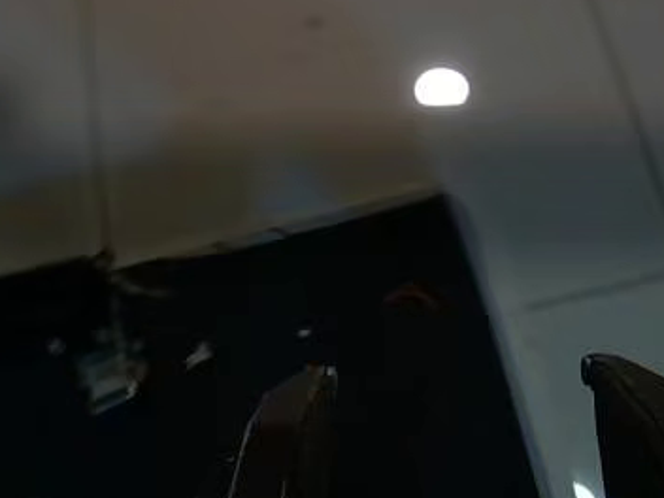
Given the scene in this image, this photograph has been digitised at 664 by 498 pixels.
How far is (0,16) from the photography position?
933 millimetres

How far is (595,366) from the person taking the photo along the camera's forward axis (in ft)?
0.34

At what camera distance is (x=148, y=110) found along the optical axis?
86.5cm

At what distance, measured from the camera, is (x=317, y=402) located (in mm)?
98

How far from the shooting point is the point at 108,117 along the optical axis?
870 millimetres
